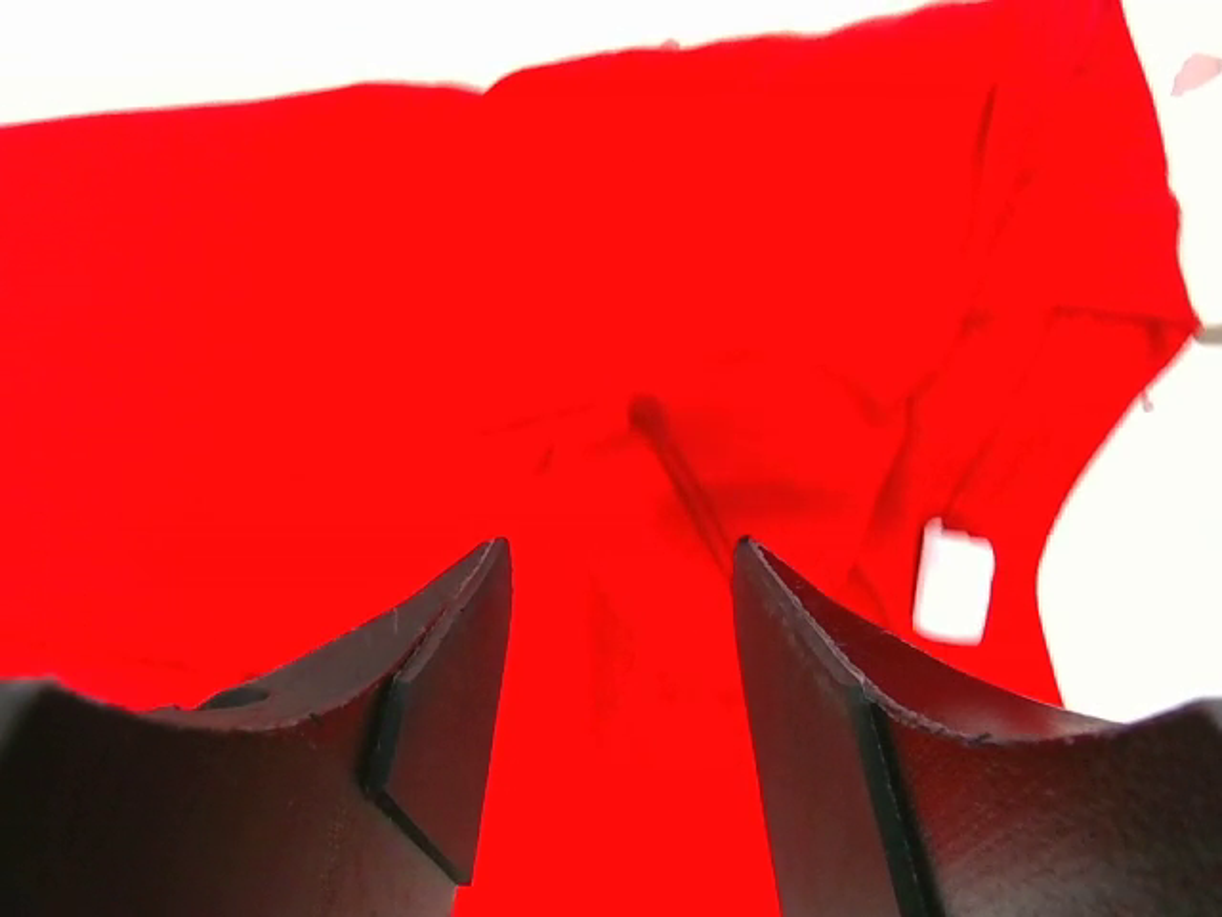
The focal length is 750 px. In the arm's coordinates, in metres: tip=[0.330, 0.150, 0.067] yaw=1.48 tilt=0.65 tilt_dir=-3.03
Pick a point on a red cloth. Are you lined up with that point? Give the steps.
Red cloth: at (333, 339)
Where the gripper would land, going straight down: (654, 487)
Error right in the image ≈ -0.088 m
Error up in the image ≈ 0.039 m
Image right, in the arm's axes = (cos(yaw), sin(yaw)) = (cos(1.48), sin(1.48)) = (0.091, 0.996)
Image up, in the arm's axes = (-sin(yaw), cos(yaw)) = (-0.996, 0.091)
Move = error right * image right + error up * image up = -0.088 * (0.091, 0.996) + 0.039 * (-0.996, 0.091) = (-0.047, -0.084) m
Goal = tip + move = (0.330, 0.150) + (-0.047, -0.084) = (0.283, 0.066) m
Distance to move = sqrt((-0.047)^2 + (-0.084)^2) = 0.096 m
Lined up (within 0.02 m)? 0.096 >= 0.02, so no
